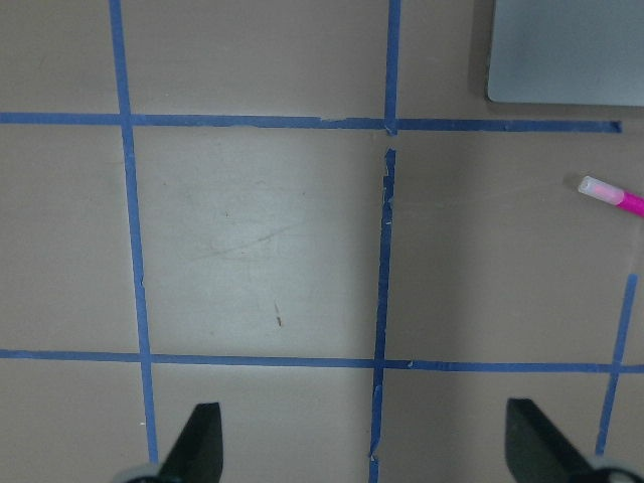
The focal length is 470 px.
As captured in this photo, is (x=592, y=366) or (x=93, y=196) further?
(x=592, y=366)

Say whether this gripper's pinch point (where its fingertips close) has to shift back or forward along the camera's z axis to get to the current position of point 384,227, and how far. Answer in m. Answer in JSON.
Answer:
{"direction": "forward", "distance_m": 0.283}

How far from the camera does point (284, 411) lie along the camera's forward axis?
0.496m

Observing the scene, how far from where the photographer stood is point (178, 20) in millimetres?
401

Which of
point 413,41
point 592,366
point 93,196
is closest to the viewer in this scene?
point 413,41

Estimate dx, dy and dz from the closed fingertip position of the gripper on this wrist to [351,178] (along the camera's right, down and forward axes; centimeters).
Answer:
(1.3, -11.8, 27.2)

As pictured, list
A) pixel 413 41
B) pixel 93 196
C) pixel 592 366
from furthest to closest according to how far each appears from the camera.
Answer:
1. pixel 592 366
2. pixel 93 196
3. pixel 413 41

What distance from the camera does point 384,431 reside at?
0.499 metres

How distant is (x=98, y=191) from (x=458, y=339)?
37.9 cm

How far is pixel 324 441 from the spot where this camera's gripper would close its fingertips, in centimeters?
37.8

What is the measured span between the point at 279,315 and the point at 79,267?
0.202 metres

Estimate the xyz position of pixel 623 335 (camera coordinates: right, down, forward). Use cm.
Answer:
(29.9, 9.2, 46.5)

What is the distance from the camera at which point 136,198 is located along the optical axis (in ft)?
1.446

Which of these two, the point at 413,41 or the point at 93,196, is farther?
the point at 93,196

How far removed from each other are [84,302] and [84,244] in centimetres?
6.1

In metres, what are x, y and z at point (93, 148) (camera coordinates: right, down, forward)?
(-0.213, -0.088, 0.430)

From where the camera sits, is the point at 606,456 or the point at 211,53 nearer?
the point at 211,53

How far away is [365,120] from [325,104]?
0.127ft

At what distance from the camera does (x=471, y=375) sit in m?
0.481

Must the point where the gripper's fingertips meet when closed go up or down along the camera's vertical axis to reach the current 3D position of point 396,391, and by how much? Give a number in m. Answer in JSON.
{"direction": "down", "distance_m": 0.098}

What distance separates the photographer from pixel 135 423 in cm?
50.3

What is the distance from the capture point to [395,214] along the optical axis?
0.440m

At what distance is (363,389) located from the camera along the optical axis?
0.487m

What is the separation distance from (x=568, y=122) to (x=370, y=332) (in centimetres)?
26.7

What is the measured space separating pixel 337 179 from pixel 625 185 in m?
0.265

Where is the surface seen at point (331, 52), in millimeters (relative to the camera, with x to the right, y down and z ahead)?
(6, -165, 405)

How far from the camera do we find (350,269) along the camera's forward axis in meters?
0.454
